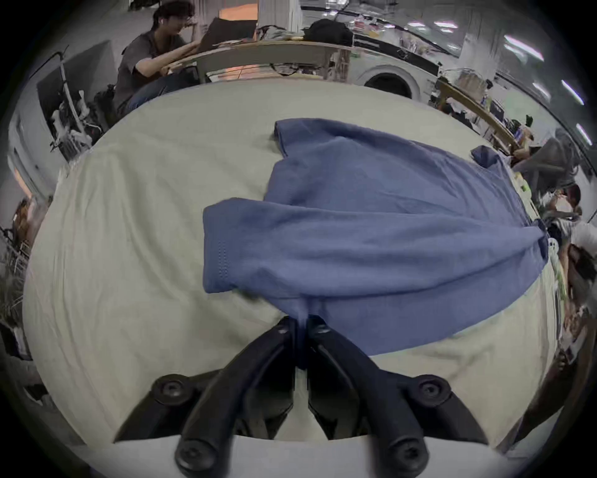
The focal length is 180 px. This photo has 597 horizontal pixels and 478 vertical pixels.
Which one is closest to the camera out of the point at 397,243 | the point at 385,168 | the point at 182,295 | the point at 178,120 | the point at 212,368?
the point at 212,368

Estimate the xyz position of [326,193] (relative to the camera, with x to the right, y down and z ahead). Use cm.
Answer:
(2.5, -4.2, 15.4)

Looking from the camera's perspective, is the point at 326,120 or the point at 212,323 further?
the point at 326,120

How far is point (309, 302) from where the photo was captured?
11.2cm

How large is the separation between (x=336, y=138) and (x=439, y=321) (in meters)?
0.228

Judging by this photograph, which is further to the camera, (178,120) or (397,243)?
(178,120)

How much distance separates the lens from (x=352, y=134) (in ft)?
0.640

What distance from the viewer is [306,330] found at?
93 mm

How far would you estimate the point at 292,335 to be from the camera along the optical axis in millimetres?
87

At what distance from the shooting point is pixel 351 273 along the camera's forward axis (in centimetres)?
11.8

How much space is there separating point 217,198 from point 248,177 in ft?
0.124

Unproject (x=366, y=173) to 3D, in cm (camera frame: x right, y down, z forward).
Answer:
(7.1, -6.9, 16.9)

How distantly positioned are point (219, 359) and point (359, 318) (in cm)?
10.0

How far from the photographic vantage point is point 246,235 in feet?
0.399

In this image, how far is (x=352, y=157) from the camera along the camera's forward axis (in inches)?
6.99

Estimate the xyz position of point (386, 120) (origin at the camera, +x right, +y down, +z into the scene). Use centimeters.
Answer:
(17.8, -24.2, 27.9)

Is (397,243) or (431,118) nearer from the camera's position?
(397,243)

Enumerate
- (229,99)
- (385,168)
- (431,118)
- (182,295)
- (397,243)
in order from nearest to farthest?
(182,295)
(397,243)
(385,168)
(229,99)
(431,118)

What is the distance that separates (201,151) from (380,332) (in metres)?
0.272

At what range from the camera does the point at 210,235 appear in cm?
12.1

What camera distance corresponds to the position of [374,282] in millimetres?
118

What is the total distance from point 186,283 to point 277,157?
0.504ft

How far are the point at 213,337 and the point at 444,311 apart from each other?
19.4cm
